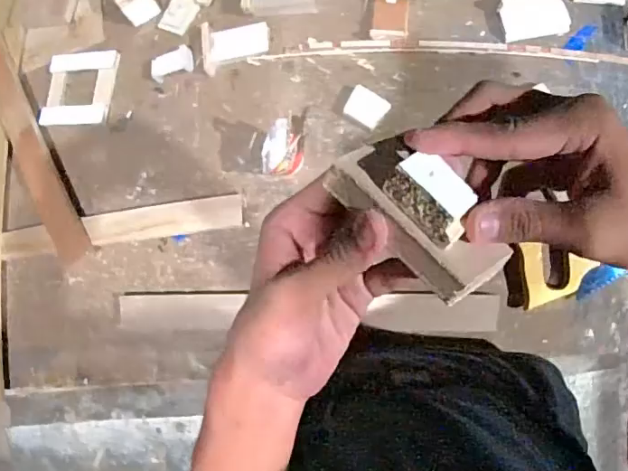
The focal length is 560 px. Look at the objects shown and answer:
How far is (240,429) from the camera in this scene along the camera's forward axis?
0.300 meters

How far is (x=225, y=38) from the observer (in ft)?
2.262

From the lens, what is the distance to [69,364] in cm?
69.1

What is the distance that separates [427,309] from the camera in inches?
24.72

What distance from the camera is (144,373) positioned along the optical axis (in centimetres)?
67.9

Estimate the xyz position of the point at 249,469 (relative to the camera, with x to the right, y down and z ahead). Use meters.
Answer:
(-0.040, 0.138, 0.311)

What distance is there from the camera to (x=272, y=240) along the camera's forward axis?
0.299 meters

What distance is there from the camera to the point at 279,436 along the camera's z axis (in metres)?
0.315

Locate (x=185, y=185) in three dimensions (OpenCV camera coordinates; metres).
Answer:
(-0.156, -0.064, 0.672)

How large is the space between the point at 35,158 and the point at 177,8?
272 mm

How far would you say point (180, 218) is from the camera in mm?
702

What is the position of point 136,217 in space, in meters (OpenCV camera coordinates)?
(-0.230, -0.028, 0.705)

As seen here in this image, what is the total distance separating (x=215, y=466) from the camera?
0.305 metres
